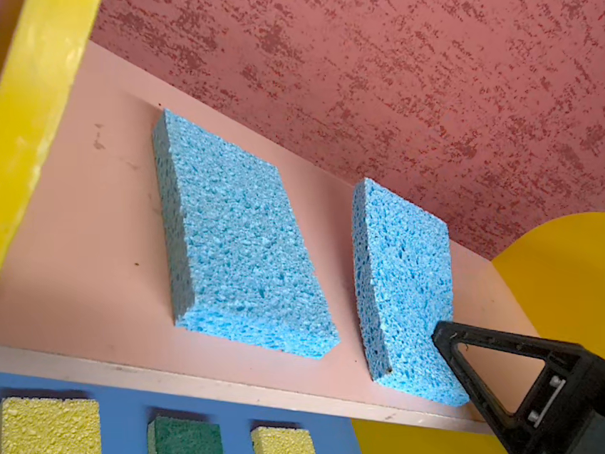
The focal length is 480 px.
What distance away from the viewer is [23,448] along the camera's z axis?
1.114 feet

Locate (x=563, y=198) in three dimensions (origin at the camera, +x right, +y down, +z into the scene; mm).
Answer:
(380, -35, 732)

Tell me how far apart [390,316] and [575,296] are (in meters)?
0.308

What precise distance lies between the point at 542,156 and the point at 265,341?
0.577m

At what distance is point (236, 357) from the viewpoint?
18.8 cm

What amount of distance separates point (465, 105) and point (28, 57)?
0.534 meters

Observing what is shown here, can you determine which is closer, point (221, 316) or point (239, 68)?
point (221, 316)

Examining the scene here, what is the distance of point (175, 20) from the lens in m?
0.421

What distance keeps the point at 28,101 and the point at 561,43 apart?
1.891 feet

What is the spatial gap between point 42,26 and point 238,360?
0.428 ft

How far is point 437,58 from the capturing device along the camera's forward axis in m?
0.512

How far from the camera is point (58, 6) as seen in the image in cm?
9.4

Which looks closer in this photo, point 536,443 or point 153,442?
point 536,443

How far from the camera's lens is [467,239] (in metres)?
0.735

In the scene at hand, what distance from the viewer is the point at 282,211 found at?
261 millimetres

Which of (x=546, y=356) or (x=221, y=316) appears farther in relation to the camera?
(x=546, y=356)

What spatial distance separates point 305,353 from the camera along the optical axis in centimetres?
21.6

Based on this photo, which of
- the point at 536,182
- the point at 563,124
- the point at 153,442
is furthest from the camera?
the point at 536,182

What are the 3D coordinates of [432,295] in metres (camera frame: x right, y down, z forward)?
(0.078, 0.040, 0.293)

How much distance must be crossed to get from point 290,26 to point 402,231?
245mm

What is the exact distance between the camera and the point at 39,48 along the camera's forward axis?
9.4 centimetres

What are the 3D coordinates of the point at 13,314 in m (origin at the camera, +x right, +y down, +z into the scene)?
(-0.087, 0.025, 0.138)

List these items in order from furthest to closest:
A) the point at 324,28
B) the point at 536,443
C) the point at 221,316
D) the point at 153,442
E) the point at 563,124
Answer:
the point at 563,124
the point at 324,28
the point at 153,442
the point at 536,443
the point at 221,316
